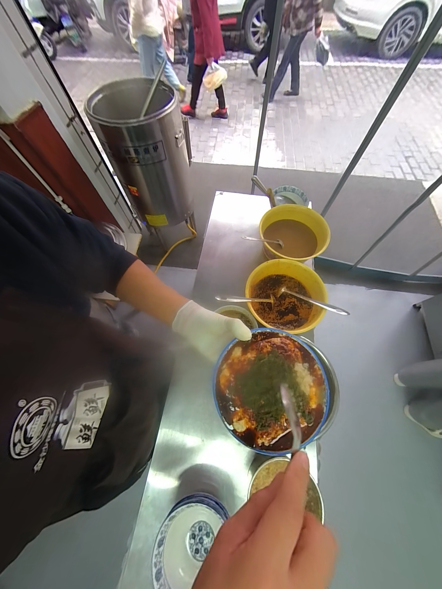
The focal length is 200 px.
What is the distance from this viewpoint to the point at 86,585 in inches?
42.80

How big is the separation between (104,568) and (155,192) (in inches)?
87.56

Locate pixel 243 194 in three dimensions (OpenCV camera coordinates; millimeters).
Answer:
(116, -509, 1030)

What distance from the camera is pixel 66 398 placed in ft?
0.925

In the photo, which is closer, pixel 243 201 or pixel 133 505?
pixel 243 201

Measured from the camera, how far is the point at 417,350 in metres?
1.561

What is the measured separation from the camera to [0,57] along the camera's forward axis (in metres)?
0.740

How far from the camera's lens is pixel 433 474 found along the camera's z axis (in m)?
1.348

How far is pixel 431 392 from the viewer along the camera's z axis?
4.011 ft

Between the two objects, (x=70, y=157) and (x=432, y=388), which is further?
(x=432, y=388)

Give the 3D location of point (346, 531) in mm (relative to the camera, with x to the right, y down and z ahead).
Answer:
(909, 1721, 1472)

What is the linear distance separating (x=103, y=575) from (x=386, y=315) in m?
2.470

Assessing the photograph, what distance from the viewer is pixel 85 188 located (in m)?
1.144

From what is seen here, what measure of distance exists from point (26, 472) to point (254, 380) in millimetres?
283

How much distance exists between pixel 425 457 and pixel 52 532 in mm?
2459

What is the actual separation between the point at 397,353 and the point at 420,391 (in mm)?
340

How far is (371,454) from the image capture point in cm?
158.1

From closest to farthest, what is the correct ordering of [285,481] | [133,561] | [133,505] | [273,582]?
[273,582]
[285,481]
[133,561]
[133,505]

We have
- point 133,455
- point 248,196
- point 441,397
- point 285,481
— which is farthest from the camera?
point 441,397

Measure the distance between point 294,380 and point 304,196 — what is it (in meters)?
0.911

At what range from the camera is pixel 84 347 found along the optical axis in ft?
1.027

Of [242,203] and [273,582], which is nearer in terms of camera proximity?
[273,582]

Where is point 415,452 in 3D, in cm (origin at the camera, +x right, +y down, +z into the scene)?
(136.8, 111.2, 142.8)
